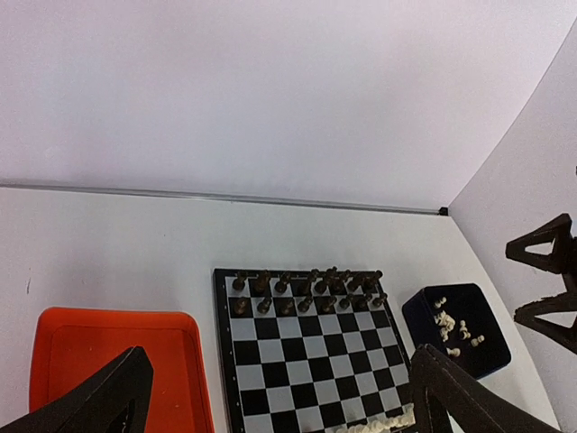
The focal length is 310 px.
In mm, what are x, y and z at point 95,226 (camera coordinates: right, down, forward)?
(-284, 23, 414)

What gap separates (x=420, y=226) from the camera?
69.8cm

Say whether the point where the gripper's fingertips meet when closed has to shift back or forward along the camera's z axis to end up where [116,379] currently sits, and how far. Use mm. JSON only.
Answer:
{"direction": "back", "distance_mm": 22}

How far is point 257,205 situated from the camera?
564 mm

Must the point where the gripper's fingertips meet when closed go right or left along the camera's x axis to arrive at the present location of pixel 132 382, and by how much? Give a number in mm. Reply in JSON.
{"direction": "left", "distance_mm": 47}

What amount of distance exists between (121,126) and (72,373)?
1.170ft

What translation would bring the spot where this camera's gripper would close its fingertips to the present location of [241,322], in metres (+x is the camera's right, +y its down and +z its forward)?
(-0.050, 0.090, 0.285)

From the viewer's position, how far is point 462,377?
0.067m

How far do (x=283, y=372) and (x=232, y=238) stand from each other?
0.228m

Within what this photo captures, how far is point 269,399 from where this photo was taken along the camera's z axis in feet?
1.036

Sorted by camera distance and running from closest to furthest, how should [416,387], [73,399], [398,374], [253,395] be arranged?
[73,399] < [416,387] < [253,395] < [398,374]

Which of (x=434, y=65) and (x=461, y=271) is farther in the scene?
(x=461, y=271)

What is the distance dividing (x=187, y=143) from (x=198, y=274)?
213 mm

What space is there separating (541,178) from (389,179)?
0.405 meters

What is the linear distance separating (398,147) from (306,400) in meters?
0.507

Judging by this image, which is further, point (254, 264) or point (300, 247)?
point (300, 247)

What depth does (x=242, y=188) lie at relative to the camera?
0.587 metres

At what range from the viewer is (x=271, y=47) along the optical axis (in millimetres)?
396

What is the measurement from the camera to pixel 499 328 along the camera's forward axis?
45.2 cm

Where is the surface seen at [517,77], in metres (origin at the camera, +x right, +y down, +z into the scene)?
(0.546, -0.310, 0.515)

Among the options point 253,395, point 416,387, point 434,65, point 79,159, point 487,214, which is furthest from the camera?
point 487,214

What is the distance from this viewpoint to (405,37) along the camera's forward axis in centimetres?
41.8

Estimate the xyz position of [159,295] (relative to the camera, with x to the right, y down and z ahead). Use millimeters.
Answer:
(-162, 112, 379)

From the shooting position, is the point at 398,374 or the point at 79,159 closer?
the point at 398,374

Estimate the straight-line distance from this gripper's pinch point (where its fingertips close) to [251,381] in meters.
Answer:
0.278

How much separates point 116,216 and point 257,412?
35.3cm

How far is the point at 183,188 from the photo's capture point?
550mm
